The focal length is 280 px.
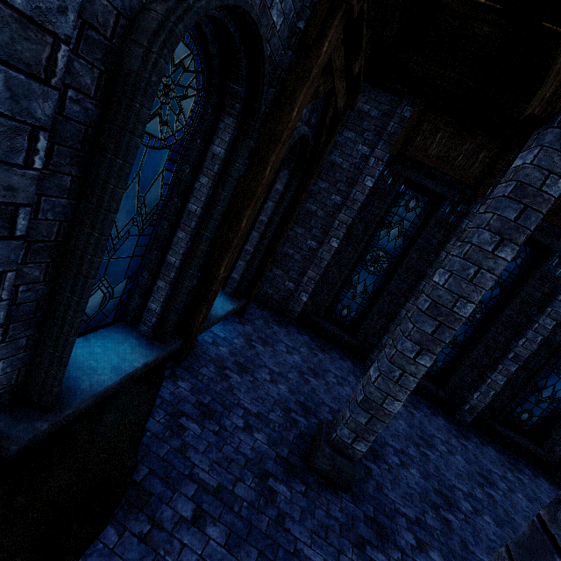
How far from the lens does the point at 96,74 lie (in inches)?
72.0

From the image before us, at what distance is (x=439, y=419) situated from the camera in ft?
26.4

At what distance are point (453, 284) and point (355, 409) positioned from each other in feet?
7.25

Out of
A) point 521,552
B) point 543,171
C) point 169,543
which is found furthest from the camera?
point 543,171

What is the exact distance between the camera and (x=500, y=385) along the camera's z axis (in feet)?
26.0

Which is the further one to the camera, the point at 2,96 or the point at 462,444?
the point at 462,444

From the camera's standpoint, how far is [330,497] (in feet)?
13.4

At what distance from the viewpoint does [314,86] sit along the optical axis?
3988mm

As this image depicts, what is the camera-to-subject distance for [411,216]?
8266 millimetres

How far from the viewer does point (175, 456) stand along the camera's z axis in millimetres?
3566

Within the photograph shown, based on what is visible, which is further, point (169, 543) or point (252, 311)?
point (252, 311)

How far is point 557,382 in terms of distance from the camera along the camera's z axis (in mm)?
8016

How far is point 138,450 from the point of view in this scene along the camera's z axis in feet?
11.2

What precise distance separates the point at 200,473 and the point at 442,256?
7606mm

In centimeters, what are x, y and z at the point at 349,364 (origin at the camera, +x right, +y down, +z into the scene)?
(208, 253, 849)

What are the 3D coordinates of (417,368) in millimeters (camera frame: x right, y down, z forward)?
(1842, 1183, 3766)

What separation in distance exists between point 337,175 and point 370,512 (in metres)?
7.65

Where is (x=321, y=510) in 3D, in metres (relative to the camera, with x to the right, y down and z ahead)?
(0.56, 3.15, 3.84)

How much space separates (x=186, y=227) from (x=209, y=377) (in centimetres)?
283

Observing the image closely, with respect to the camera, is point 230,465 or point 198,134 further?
point 230,465

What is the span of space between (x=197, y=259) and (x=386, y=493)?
16.0ft

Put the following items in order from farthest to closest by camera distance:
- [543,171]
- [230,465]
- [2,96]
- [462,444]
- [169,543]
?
[462,444] > [230,465] > [543,171] > [169,543] > [2,96]

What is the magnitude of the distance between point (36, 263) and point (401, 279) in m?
8.32
